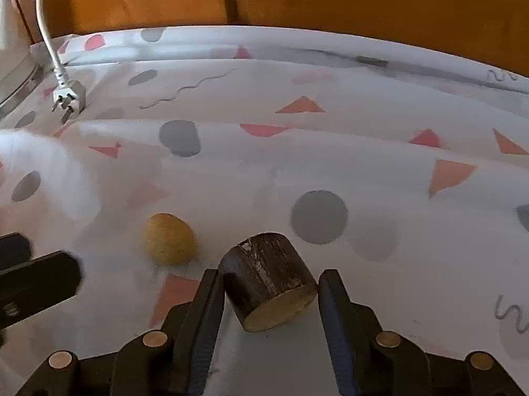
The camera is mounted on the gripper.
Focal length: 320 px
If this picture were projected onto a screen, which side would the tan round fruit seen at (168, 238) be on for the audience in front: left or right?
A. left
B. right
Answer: A. left
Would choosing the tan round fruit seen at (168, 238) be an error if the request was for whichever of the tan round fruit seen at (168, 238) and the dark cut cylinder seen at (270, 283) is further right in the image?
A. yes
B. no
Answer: A. yes
